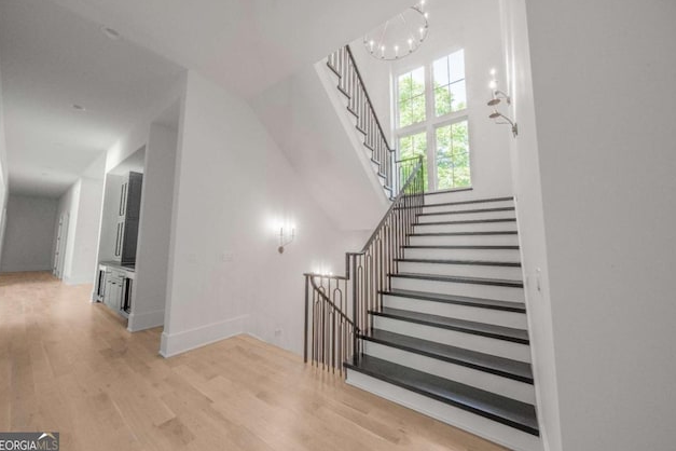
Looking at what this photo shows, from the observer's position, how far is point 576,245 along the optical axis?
95 cm

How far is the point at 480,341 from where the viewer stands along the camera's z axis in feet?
7.18

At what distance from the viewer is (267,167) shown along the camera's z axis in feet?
13.1

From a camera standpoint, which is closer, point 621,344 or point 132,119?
point 621,344

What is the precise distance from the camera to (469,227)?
3.71 metres

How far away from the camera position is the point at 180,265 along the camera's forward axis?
2.85 m

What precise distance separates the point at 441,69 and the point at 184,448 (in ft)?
26.3

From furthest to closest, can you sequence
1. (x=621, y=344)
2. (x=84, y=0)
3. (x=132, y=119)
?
(x=132, y=119) → (x=84, y=0) → (x=621, y=344)

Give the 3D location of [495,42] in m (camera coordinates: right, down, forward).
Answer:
(3.44, -4.01, 5.50)

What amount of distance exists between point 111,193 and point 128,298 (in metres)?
2.99

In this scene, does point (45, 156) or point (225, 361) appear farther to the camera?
point (45, 156)

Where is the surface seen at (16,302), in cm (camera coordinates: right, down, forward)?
(-635, 152, 484)

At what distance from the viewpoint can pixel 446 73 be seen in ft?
20.5

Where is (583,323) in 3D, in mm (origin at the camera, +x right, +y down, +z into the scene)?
(895, 356, 921)

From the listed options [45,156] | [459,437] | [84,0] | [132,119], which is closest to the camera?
[459,437]

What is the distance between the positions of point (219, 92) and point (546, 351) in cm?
413

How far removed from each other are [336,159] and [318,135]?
46 centimetres

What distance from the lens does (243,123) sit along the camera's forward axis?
3.65 metres

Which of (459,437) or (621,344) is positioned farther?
(459,437)

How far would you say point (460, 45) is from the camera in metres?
6.01

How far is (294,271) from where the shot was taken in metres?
4.53

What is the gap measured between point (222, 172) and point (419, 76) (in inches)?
237

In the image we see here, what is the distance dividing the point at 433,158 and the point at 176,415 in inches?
251
